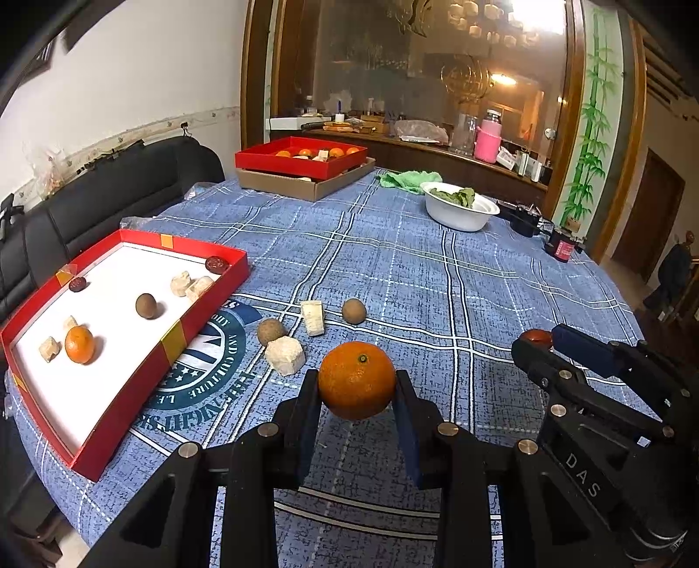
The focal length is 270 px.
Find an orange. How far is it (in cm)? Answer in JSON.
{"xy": [356, 380], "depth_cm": 10.2}
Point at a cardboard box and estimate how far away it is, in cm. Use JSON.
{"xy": [306, 186], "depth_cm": 45.1}
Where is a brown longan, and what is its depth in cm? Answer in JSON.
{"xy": [145, 305], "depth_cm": 19.4}
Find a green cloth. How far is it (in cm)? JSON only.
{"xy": [409, 180], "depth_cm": 57.1}
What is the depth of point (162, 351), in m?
0.165
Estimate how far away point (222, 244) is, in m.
0.334
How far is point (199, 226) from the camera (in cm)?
37.0
